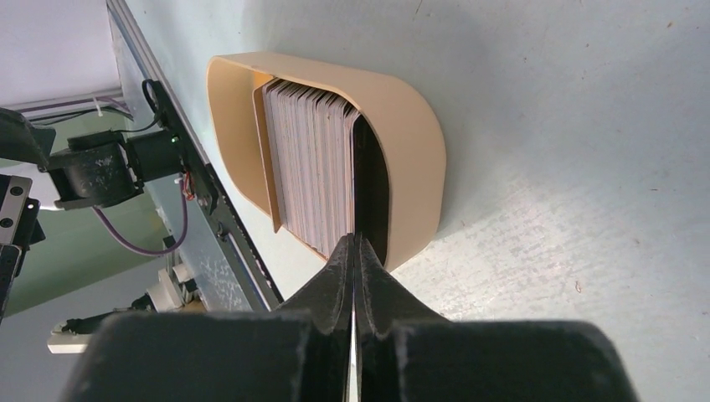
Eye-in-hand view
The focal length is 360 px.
Relative to the camera, the spot at pixel (47, 169) sits at a depth of 39.3 cm.
The depth of the spot at pixel (467, 88) is 15.0 cm.
Given the spot at pixel (554, 190) and the spot at pixel (187, 35), the farther one from the lens is the spot at pixel (187, 35).
